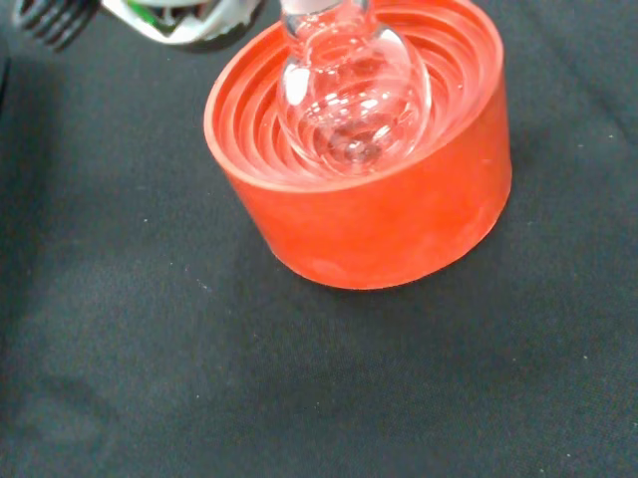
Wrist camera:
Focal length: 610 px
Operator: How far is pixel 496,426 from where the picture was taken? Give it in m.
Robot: About 0.167 m
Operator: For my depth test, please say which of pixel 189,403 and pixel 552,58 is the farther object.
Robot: Pixel 552,58
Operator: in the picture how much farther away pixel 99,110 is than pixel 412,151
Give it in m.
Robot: About 0.112 m
